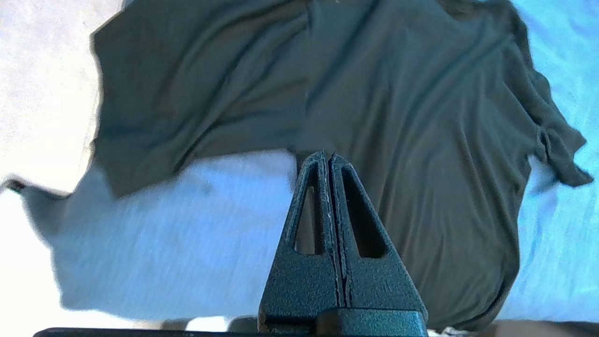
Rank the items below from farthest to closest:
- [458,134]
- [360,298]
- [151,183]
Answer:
[458,134] → [151,183] → [360,298]

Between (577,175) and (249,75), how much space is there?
60.3 cm

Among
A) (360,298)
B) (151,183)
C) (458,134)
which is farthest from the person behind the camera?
(458,134)

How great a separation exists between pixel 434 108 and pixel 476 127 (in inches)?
3.63

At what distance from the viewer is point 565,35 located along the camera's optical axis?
0.522m

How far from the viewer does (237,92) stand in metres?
0.285

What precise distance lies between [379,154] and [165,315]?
295 millimetres

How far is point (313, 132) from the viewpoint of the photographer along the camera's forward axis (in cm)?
32.4

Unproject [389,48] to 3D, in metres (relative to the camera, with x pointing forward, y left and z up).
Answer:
(0.351, -0.103, 0.144)

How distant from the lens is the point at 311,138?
12.78 inches

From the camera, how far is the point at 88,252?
282 millimetres

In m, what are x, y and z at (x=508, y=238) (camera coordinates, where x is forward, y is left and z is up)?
(0.501, -0.347, -0.107)

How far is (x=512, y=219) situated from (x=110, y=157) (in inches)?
22.13

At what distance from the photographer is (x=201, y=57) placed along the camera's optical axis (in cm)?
27.3

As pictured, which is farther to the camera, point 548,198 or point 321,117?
point 548,198

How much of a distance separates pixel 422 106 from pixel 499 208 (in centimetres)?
24.1

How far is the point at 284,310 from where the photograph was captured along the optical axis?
7.0cm

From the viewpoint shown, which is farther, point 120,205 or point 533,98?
point 533,98

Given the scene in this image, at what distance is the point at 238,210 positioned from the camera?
303 mm

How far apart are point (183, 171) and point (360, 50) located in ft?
0.734

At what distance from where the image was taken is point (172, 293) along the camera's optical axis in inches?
12.25

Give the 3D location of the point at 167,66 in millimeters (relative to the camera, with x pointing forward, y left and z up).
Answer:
(269, 117, 94)

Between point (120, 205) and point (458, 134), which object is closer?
point (120, 205)
